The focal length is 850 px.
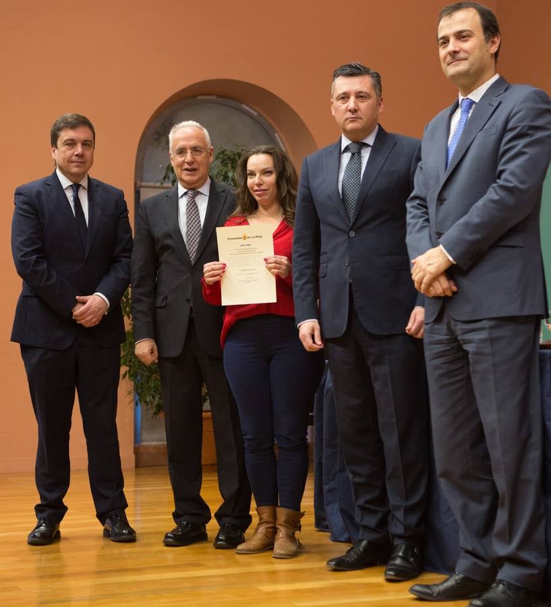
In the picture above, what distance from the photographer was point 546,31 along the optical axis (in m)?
6.32

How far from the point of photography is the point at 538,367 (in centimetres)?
230

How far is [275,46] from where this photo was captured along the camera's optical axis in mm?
6559

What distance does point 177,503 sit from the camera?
333cm

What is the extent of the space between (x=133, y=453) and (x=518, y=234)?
4.40 meters

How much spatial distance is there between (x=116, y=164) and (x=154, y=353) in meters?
3.15

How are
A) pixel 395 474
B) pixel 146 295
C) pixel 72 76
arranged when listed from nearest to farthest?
pixel 395 474
pixel 146 295
pixel 72 76

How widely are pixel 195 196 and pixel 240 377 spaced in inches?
31.0

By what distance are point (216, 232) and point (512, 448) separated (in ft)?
4.54

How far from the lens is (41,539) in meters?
3.35

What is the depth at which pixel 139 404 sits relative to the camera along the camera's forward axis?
20.6 ft

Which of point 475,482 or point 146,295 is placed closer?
point 475,482

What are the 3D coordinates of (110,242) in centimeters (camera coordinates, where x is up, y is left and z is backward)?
(25, 69, -356)

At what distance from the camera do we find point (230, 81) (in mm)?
6484

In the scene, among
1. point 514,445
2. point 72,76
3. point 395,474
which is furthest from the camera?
point 72,76

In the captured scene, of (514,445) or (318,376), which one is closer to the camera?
(514,445)

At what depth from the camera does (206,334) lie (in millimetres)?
3240

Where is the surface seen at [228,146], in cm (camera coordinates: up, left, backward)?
(124, 37, -678)

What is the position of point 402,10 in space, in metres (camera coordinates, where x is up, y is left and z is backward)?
(2.36, -1.03, -6.89)

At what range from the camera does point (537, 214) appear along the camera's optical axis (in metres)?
2.34

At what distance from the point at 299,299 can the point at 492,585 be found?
111cm

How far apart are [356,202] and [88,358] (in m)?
1.32

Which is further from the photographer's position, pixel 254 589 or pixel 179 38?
pixel 179 38
